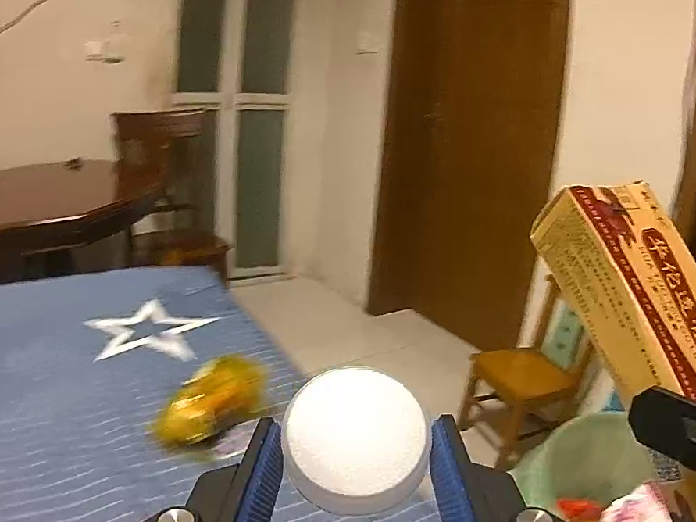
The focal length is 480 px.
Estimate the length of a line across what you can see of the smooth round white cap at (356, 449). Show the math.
True span ≈ 3.5 cm
Opposite edges: (356, 366), (356, 516)
Span in the image = 516 - 366 = 150 px
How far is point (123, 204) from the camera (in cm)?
106.6
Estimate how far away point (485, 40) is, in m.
1.679
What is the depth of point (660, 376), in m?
0.119
